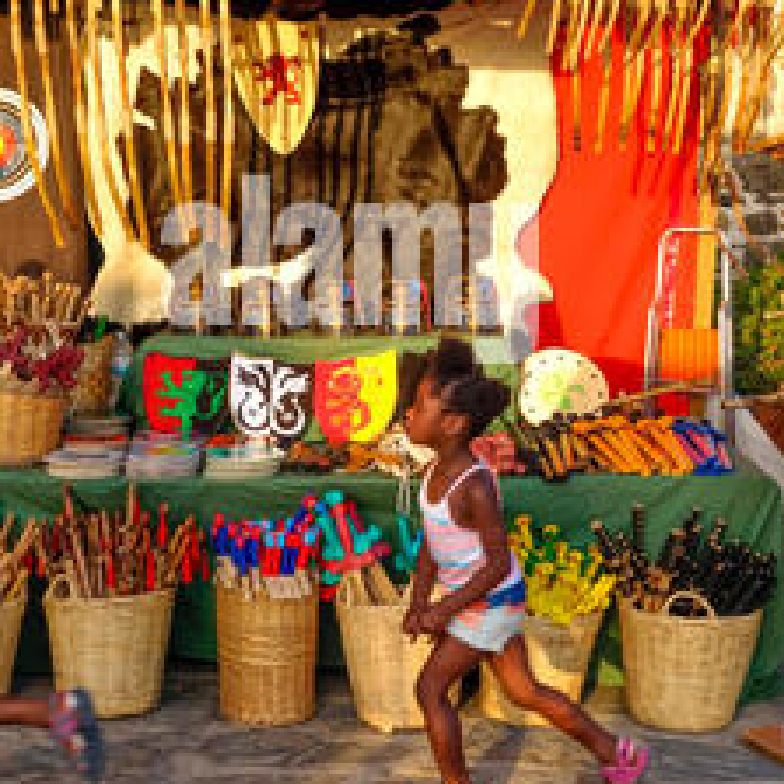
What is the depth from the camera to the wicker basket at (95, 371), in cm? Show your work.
Opposite edges: (95, 340), (89, 417)
Real size across the view: about 32.9 cm
Size in the image = sqrt((95 - 89)^2 + (417 - 340)^2) = 77 px
Focal length: about 1300 px
Depth = focal length * real size / size in the image = 1300 * 32.9 / 77 = 555.5 cm
